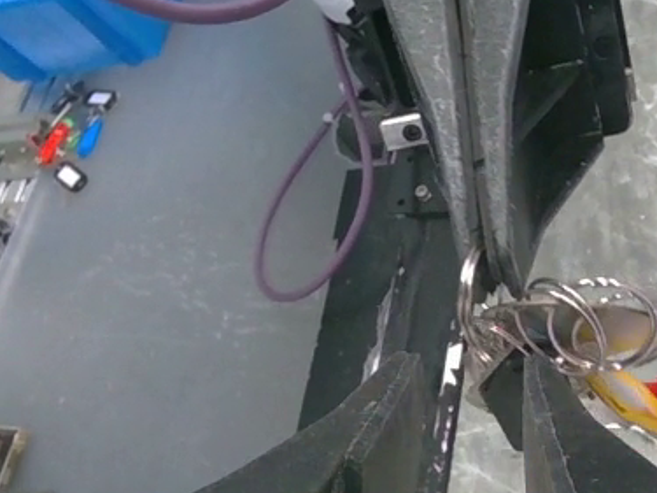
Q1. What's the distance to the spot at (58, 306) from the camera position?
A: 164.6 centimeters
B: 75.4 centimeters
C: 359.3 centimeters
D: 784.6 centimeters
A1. B

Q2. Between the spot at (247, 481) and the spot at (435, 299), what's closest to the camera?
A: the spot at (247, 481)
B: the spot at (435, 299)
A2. A

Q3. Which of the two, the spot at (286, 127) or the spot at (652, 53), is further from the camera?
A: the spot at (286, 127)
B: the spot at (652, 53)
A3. A

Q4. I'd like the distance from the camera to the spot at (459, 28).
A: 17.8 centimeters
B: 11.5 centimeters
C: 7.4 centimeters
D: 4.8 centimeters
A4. A

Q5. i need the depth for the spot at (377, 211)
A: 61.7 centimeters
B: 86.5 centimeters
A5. A

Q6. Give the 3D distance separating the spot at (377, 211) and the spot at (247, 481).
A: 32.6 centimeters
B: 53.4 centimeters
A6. B

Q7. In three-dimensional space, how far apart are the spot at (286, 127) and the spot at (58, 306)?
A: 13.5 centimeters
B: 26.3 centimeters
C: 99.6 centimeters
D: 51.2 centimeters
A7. B

